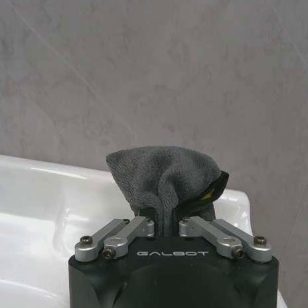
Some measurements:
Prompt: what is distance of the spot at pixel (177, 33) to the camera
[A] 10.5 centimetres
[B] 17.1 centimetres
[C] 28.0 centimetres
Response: C

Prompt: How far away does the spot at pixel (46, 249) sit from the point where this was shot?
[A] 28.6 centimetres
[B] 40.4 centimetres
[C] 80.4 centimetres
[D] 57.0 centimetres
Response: A

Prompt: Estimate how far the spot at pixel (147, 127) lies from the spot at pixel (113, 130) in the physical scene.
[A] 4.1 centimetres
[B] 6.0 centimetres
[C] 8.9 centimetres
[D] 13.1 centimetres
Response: A

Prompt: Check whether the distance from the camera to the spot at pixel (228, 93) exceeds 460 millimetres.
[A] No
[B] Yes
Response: A

